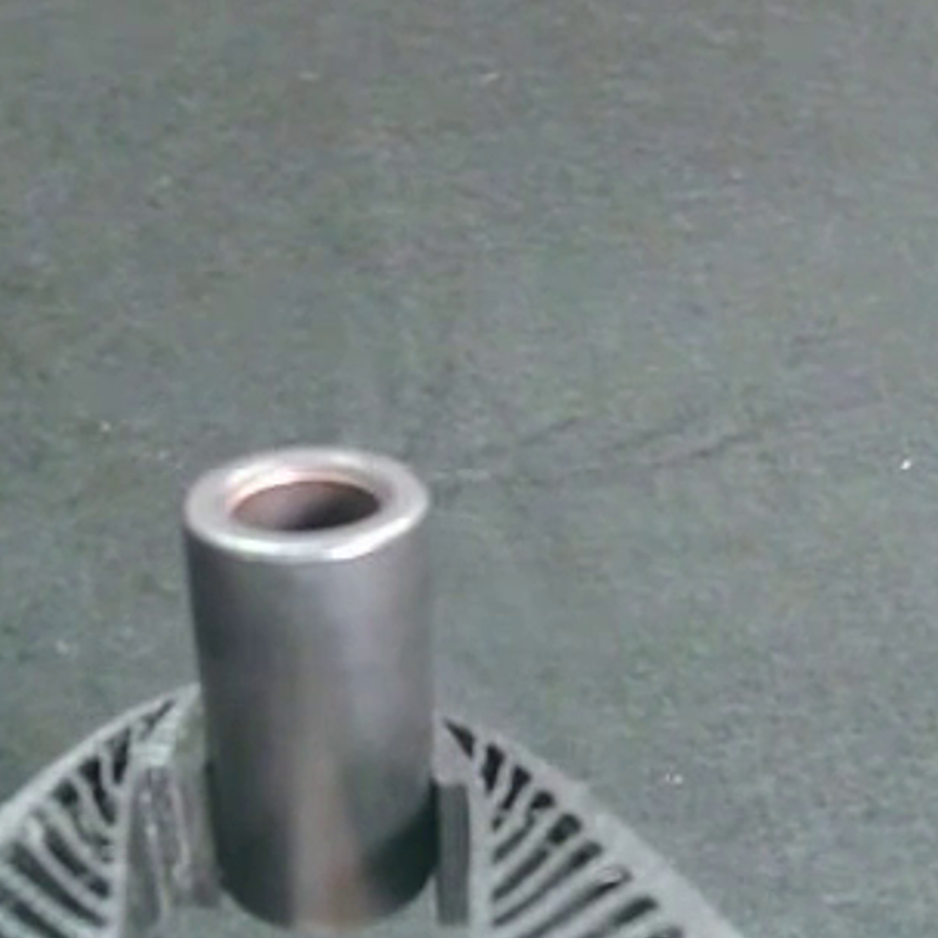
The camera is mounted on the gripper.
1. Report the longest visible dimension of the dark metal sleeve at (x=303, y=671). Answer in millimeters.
41 mm
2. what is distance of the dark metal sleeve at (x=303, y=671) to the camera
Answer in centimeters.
11.0 cm
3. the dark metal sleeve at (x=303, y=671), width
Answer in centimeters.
1.9 cm
